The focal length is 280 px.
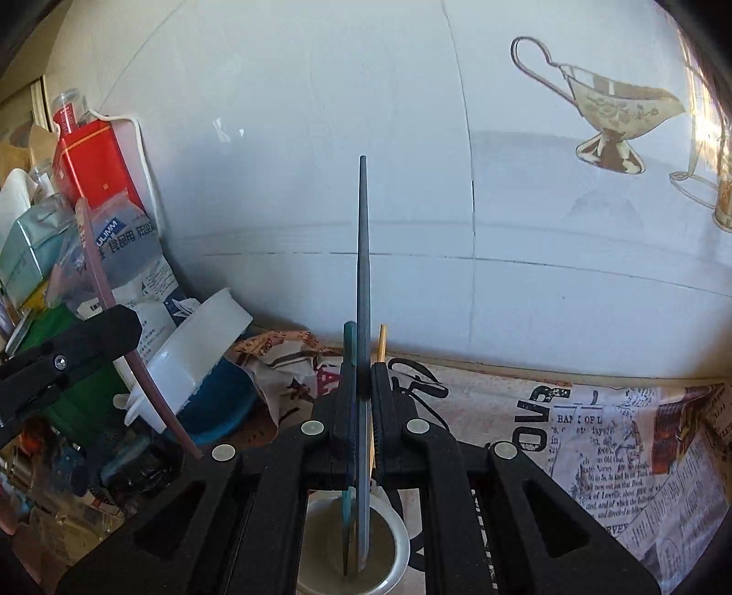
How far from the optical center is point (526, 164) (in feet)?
0.451

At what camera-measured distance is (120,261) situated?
0.222m

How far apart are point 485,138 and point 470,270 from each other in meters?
0.103

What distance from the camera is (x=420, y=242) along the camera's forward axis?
21.0 centimetres

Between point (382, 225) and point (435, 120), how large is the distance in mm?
92

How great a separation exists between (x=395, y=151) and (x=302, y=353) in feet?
0.813

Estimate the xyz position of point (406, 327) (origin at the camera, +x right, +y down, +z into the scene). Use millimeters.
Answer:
(48, 24, 277)

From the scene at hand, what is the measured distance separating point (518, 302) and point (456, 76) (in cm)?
17.6

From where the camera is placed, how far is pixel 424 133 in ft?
0.500

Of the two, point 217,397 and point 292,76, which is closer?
point 292,76

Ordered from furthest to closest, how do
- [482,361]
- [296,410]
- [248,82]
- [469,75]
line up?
[296,410]
[482,361]
[248,82]
[469,75]

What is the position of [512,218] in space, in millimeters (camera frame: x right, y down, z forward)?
(105, -57, 166)

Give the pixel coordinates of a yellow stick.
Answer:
(380, 341)

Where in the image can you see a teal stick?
(349, 338)

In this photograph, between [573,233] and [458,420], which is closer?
[573,233]

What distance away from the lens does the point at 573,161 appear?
0.120 meters

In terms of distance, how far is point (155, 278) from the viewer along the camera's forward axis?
0.283m

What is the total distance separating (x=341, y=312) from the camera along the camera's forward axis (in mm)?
302

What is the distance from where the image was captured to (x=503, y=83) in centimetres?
10.9

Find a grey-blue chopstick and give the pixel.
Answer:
[363,274]
